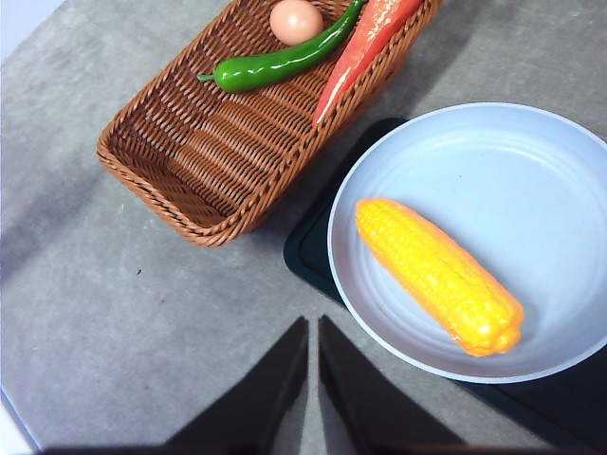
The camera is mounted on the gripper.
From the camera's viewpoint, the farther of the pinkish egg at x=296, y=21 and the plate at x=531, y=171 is the pinkish egg.
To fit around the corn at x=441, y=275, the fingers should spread 0.044m.
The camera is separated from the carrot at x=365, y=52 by 0.348m.
